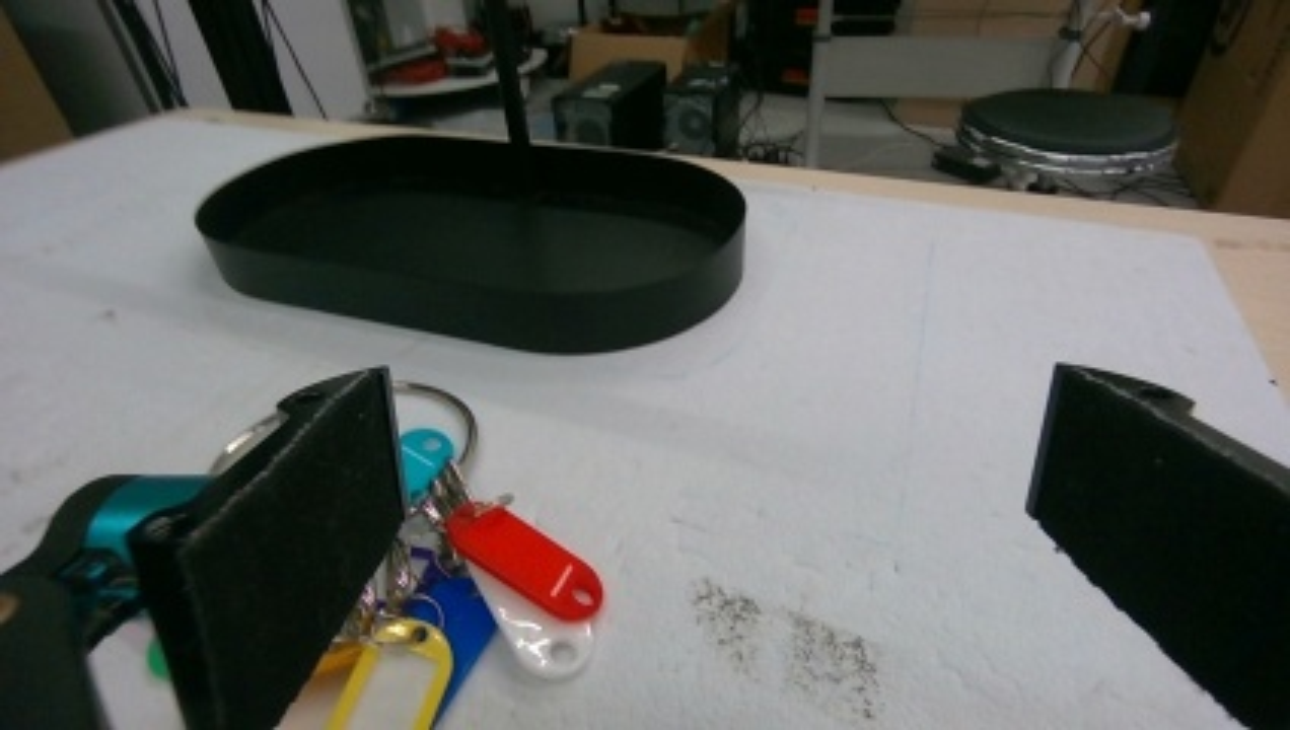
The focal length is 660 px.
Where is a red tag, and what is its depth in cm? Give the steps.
Pixel: (494, 539)
Edge pixels: (453, 511), (597, 608)
Apparent span = √((597 − 453)² + (608 − 511)²) = 174 px
Physical span ≈ 4.8 cm
Distance = focal length × physical span ÷ apparent span = 660 × 4.8 ÷ 174 = 18.2 cm
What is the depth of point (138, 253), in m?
0.376
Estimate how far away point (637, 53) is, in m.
2.574
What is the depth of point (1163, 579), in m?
0.073
